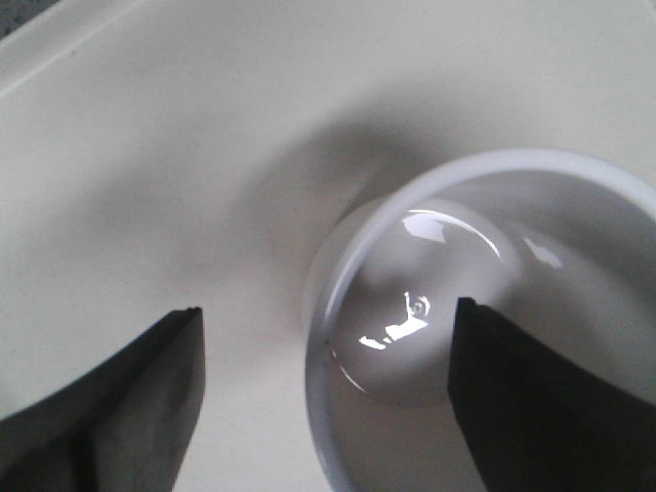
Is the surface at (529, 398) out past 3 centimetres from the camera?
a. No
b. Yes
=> b.
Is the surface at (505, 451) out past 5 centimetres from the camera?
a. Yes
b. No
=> a.
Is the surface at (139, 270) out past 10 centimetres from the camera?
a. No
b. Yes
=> b.
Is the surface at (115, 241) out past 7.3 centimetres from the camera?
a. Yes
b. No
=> a.
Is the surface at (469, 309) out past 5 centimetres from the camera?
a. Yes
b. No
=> a.
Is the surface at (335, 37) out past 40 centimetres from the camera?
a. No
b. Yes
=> a.
